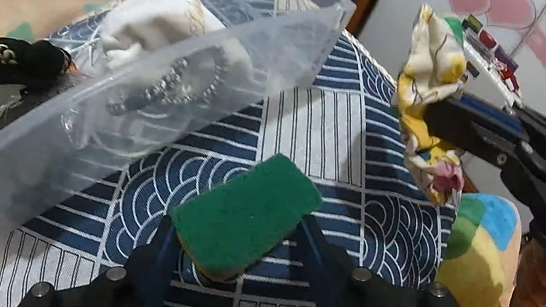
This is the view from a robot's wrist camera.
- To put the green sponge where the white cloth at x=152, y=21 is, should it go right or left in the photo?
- Left
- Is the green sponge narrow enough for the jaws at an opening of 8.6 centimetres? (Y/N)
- Y
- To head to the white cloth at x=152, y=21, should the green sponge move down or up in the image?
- Up
